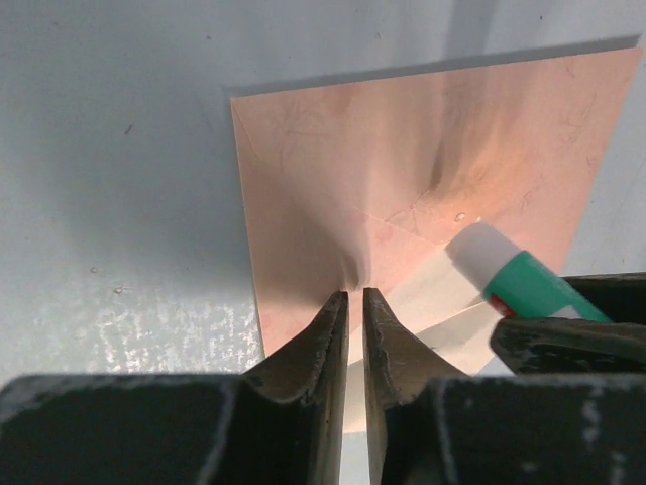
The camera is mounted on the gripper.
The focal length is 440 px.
> What width must the gripper clear to close on the white cap at [479, 250], in centimeters? Digits only.
1.7
> Calculate the distance from the glue stick at [524, 290] to the white cap at [479, 250]. Measure in centimeters. Digits only.
1.8
